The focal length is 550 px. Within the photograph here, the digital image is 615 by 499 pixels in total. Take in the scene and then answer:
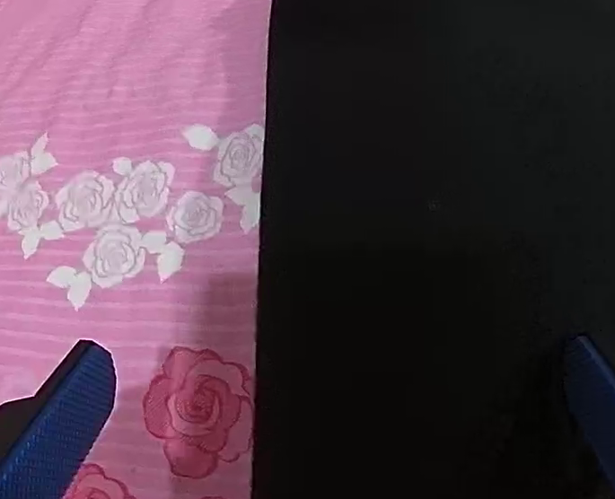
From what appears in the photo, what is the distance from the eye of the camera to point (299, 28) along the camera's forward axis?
17.5cm

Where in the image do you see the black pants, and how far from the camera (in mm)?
(588, 214), 131 mm

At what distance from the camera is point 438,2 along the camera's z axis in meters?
0.165

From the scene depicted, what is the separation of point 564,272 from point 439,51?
0.253 ft

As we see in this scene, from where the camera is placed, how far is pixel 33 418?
8.6 centimetres

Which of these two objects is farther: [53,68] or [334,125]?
[53,68]

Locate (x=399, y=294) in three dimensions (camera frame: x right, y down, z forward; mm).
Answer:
(22, 11, 132)

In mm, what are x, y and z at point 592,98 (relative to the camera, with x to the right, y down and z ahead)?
(84, -43, 143)

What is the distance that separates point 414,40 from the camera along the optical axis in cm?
16.1

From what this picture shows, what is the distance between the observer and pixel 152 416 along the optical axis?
0.154m

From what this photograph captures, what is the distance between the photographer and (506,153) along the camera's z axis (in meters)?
0.141

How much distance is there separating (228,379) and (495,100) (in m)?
0.111

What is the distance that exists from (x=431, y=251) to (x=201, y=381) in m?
0.076

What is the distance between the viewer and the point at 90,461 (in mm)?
148

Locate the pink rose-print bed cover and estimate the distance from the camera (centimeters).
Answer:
(24, 98), 22.8 centimeters

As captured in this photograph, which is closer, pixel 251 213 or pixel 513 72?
pixel 513 72

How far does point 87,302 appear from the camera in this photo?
0.175 metres

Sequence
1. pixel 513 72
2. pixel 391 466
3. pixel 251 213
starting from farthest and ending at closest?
pixel 251 213
pixel 513 72
pixel 391 466

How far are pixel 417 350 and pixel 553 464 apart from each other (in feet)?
0.139
